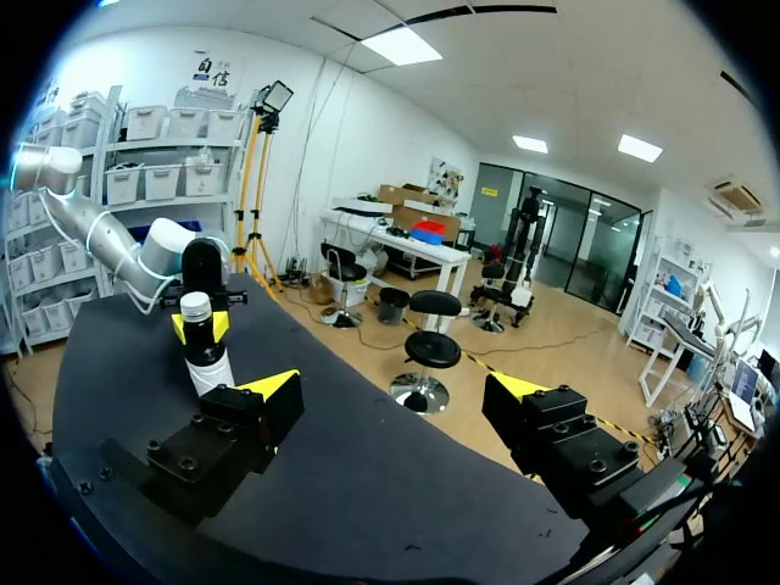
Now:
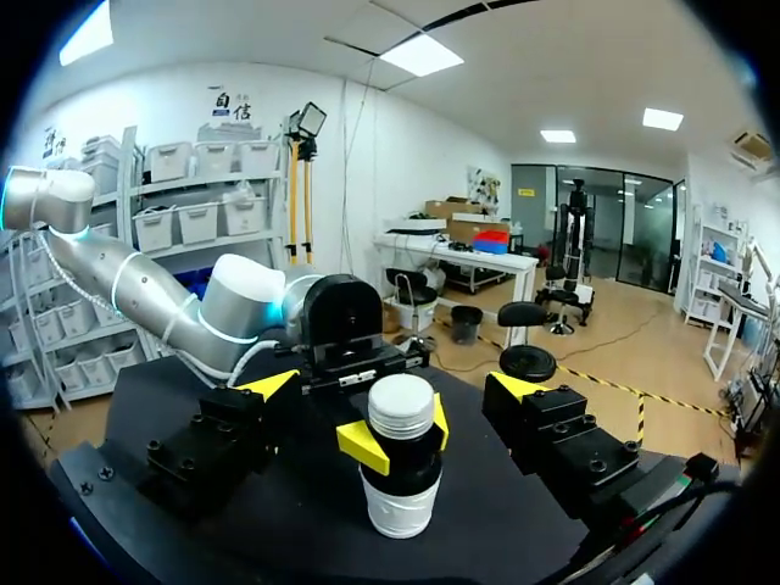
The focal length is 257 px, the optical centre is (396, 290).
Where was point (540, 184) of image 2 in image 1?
[505, 186]
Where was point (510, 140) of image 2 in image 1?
[481, 139]
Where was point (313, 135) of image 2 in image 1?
[277, 111]
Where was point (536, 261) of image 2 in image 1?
[469, 257]
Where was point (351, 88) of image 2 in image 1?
[329, 67]
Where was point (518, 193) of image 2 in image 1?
[481, 191]
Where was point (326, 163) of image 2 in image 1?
[288, 137]
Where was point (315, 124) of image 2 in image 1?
[280, 101]
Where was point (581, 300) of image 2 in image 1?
[516, 302]
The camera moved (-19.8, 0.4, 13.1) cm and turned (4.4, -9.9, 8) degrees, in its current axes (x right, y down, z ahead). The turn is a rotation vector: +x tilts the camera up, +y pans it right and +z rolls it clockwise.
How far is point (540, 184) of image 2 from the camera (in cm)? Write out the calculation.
Same point in image 1: (505, 186)
Lens distortion: too large to triangulate
Depth ≈ 456.5 cm
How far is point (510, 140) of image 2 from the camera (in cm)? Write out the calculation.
Same point in image 1: (481, 139)
Lens distortion: too large to triangulate
Depth ≈ 394.2 cm
